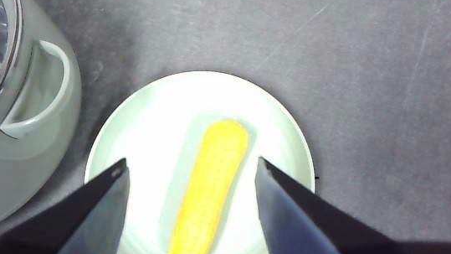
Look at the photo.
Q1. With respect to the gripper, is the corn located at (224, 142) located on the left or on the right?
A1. right

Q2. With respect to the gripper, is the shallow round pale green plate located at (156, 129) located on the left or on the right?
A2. left

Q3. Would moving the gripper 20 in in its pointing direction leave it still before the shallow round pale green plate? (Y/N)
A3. N

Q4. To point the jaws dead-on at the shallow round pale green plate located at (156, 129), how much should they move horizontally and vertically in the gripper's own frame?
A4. left by 1.4 in and down by 3.7 in

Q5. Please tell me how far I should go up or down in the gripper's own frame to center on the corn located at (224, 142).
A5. down by 3.2 in

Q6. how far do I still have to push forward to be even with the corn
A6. about 6.7 in

